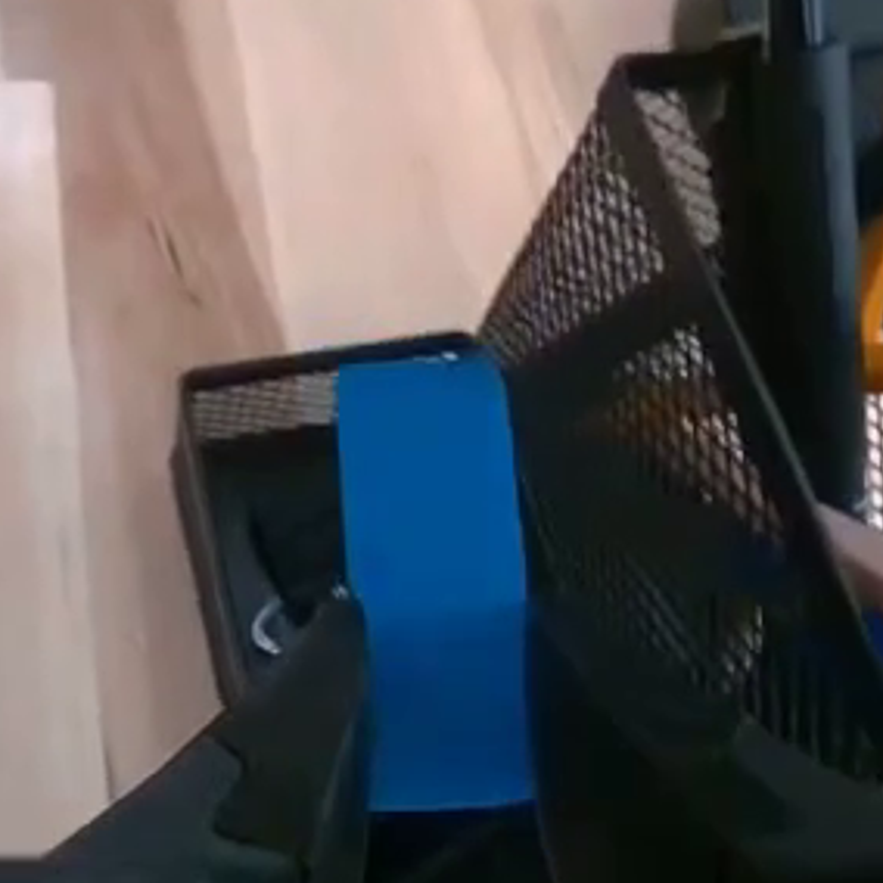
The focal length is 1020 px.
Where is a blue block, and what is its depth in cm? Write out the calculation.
Pixel: (424, 421)
Endpoints: (418, 363), (455, 806)
Span in the image = √((455 - 418)² + (806 - 363)²) = 445 px
Physical span ≈ 4.7 cm
Distance = focal length × physical span / span in the image = 1020 × 4.7 / 445 = 10.8 cm
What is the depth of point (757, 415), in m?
0.110
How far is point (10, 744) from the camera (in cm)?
17.1
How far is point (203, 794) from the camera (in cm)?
6.5
